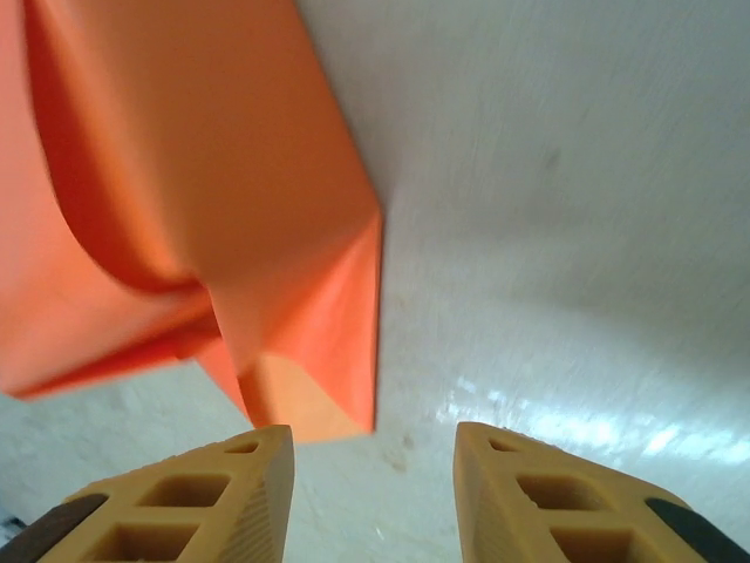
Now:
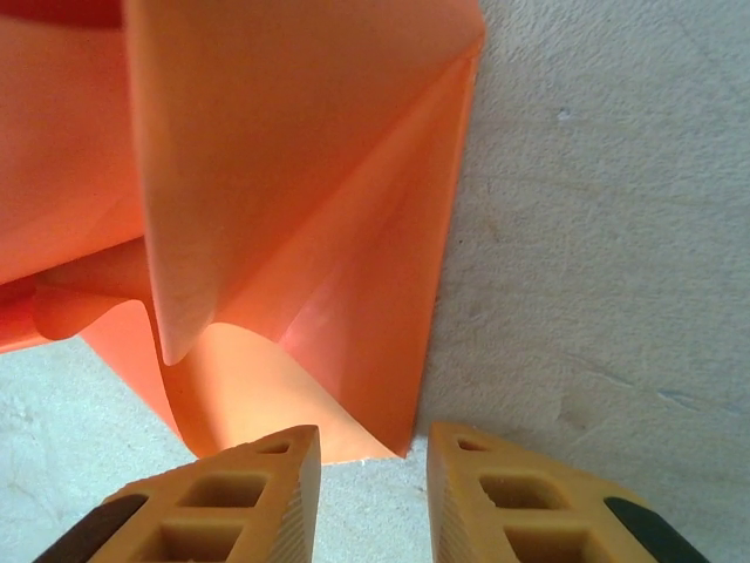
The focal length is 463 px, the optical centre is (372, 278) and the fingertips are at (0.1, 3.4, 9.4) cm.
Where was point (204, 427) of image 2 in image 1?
[263, 413]
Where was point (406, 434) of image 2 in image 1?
[371, 421]
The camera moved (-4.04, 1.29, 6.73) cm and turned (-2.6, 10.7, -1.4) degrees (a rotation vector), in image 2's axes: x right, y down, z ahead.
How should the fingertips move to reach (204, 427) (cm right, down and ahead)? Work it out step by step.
Same point in image 1: (263, 413)
Lens distortion: small
Corrected for the turn = (263, 413) rotated by (2.6, -10.7, 1.4) degrees = (165, 394)
Shift in x = 165 - 204 = -39 px
Pixels from centre = 165 - 372 = -207 px
Depth = (focal length × move right - pixels from centre × move ahead) / shift = (463 × (-4.04) - (-207) × 6.73) / (-39) = (-1870.52 - (-1393.11)) / (-39) = -477.41 / (-39) = 12.2 cm
Right of the camera = (x - centre x) × depth / focal length = (204 - 372) × 12.2 / 463 = -4.4 cm
Down from the camera = (y - centre y) × depth / focal length = (427 - 278) × 12.2 / 463 = 3.9 cm
Offset = (right, down, depth) - fingertips = (-4.4, 3.9, 12.2) - (0.1, 3.4, 9.4) = (-4.5, 0.5, 2.8) cm
Between the fingers? no
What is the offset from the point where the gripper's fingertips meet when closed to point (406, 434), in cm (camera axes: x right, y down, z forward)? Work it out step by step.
Same point in image 1: (371, 421)
Lens distortion: small
Corrected for the turn = (371, 421) rotated by (2.6, -10.7, 1.4) degrees = (281, 400)
Shift in x = 281 - 406 = -125 px
Pixels from centre = 281 - 372 = -91 px
Depth = (focal length × move right - pixels from centre × move ahead) / shift = (463 × (-4.04) - (-91) × 6.73) / (-125) = (-1870.52 - (-612.43)) / (-125) = -1258.09 / (-125) = 10.1 cm
Right of the camera = (x - centre x) × depth / focal length = (406 - 372) × 10.1 / 463 = 0.7 cm
Down from the camera = (y - centre y) × depth / focal length = (434 - 278) × 10.1 / 463 = 3.4 cm
Offset = (right, down, depth) - fingertips = (0.7, 3.4, 10.1) - (0.1, 3.4, 9.4) = (0.6, 0.0, 0.7) cm
Between the fingers? maybe
